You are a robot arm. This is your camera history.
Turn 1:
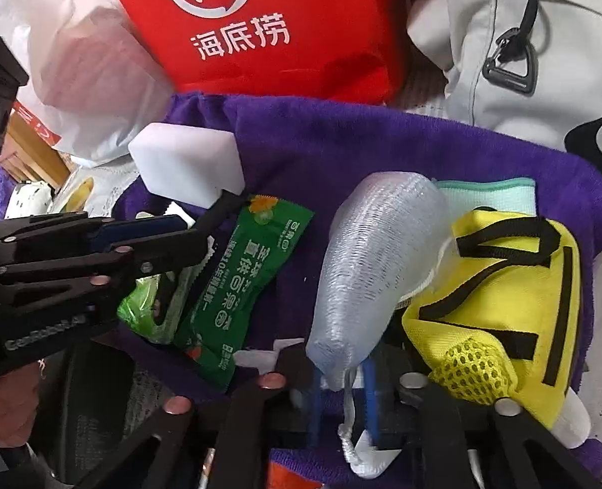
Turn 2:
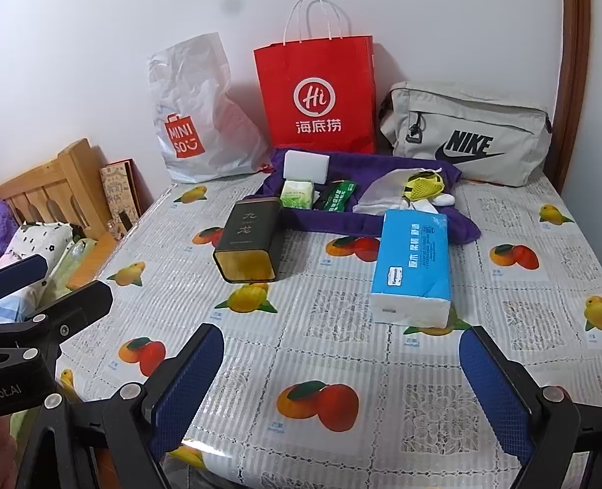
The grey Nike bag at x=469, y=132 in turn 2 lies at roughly 50 cm from the camera.
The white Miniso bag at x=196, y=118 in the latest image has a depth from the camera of 56 cm.
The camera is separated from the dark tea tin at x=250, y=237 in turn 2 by 41 cm.
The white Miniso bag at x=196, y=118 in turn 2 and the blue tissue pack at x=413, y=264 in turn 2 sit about 50 cm from each other.
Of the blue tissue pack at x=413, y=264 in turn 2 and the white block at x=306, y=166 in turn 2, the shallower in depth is the blue tissue pack.
